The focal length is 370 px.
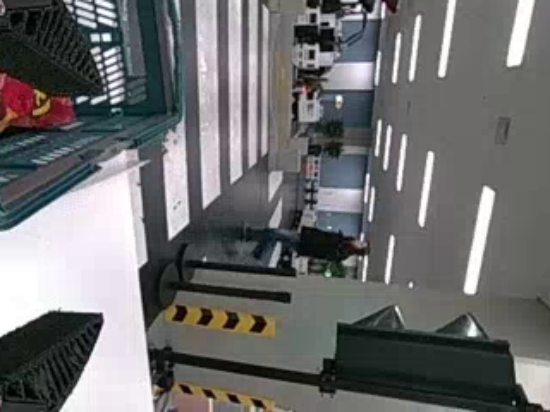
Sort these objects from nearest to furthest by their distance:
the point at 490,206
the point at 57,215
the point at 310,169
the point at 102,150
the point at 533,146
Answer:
the point at 102,150 → the point at 57,215 → the point at 533,146 → the point at 490,206 → the point at 310,169

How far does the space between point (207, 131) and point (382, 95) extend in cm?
899.8

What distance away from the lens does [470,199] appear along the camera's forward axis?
14.571 feet

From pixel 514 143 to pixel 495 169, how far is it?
38.1 centimetres

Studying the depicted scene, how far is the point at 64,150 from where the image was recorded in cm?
31.5

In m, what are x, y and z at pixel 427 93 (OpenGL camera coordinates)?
(2.650, 1.985, -6.771)

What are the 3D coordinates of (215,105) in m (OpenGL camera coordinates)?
(-0.563, 0.946, -3.459)

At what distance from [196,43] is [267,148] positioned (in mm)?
3579

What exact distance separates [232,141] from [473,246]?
284.5 cm

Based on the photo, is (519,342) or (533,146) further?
(533,146)

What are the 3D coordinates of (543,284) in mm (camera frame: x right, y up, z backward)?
(1981, -580, -2927)

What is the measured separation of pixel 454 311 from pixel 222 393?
177.6 centimetres

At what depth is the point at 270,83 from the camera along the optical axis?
6.335 m

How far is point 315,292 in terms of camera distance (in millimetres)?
2960

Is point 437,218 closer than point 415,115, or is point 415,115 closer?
point 437,218

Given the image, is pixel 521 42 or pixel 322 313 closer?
pixel 322 313

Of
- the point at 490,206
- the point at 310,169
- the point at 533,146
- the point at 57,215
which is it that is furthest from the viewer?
the point at 310,169

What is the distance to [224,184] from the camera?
3.947 m

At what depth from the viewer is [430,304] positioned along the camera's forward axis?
2845 millimetres

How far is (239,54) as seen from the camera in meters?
4.165

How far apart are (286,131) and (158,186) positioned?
5.308 m

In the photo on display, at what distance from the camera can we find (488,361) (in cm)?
162.9

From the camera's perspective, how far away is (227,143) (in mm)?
3942
